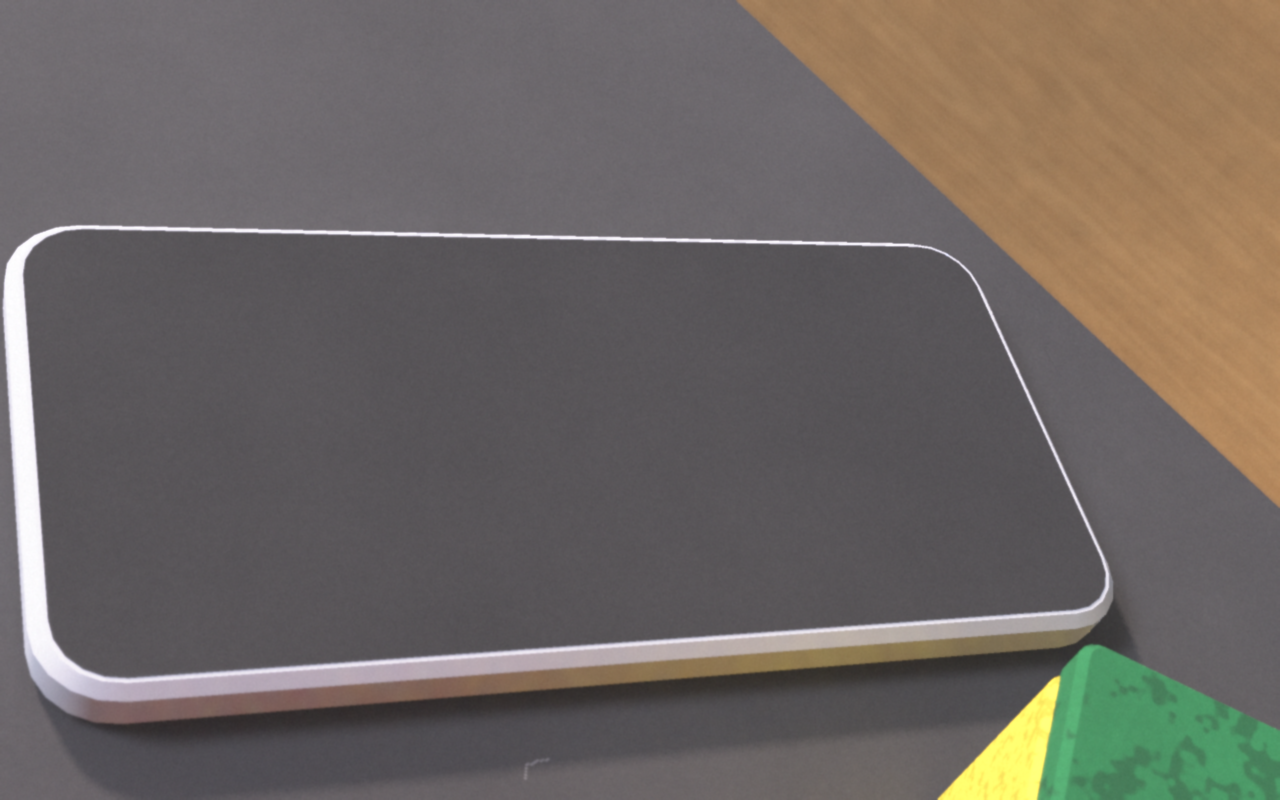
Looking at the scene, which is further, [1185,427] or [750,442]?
[1185,427]

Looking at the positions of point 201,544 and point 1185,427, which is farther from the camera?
point 1185,427

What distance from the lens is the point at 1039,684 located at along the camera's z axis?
24.1cm

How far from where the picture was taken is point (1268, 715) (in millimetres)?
250

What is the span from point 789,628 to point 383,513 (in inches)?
2.06

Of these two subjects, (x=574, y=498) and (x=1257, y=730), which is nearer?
(x=1257, y=730)

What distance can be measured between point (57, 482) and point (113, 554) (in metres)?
0.011

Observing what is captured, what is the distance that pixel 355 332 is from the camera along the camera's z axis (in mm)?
232

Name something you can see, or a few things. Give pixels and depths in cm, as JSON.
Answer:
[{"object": "phone", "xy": [514, 466], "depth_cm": 22.6}]

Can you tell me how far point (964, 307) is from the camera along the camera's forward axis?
0.271m

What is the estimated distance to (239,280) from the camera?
0.231 m

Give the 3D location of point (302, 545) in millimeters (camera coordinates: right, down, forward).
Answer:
(-39, 17, 210)

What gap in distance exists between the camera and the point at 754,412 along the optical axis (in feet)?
0.803

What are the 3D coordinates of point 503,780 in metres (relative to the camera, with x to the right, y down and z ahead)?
(-0.016, 0.044, 0.208)

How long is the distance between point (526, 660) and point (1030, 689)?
73 millimetres

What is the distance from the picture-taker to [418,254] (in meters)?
0.244

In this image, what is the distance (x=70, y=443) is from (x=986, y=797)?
0.113 m

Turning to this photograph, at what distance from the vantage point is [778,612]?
0.225 meters
